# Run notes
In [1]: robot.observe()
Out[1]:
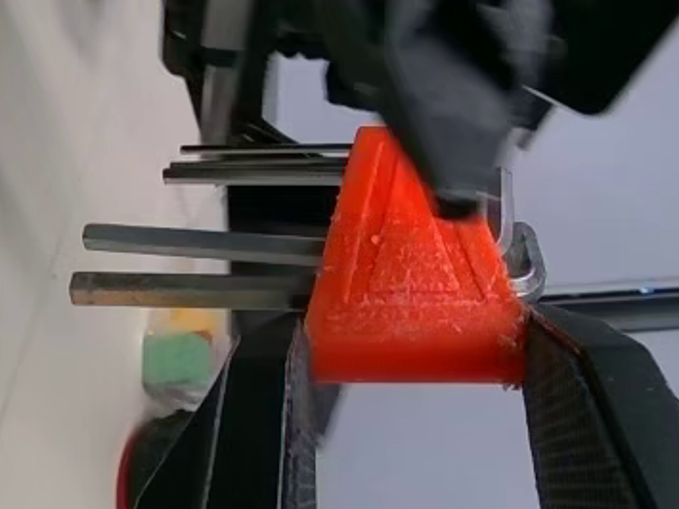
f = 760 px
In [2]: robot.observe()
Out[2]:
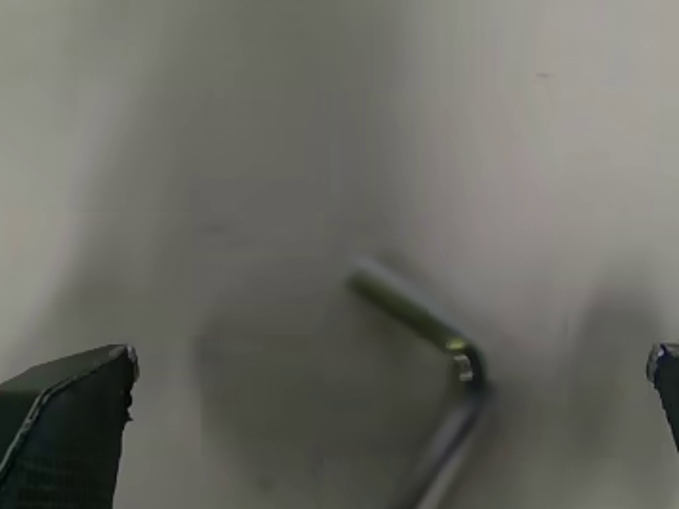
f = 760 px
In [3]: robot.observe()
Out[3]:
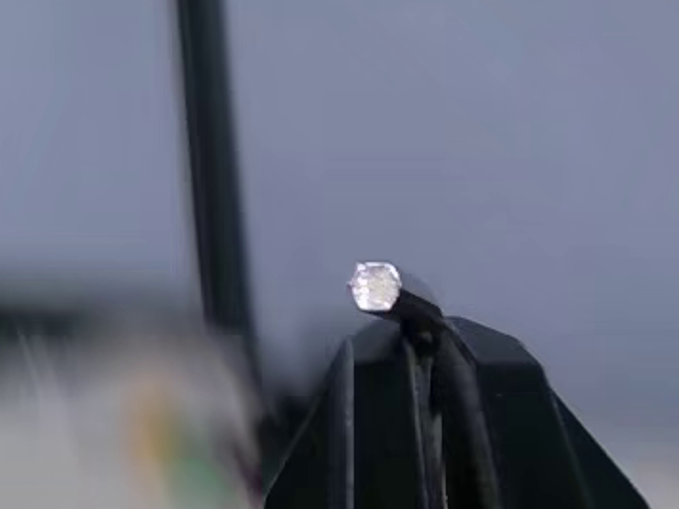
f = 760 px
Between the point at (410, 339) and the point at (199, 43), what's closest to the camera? The point at (410, 339).
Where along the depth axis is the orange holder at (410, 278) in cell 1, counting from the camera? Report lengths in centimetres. 10.7 cm.
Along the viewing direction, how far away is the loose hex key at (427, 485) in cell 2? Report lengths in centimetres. 10.5 cm.
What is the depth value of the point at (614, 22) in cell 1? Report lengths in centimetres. 14.1 cm.
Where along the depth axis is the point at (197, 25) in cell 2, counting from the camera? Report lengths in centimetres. 12.0 cm.
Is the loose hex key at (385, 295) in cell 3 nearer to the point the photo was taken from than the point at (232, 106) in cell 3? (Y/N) Y.
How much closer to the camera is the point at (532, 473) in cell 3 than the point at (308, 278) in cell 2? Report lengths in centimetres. 4.6 cm.
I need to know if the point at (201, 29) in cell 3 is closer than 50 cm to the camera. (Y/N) N.
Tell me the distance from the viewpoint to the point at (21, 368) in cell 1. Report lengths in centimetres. 37.6 cm.
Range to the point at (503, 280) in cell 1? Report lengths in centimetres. 10.9 cm.
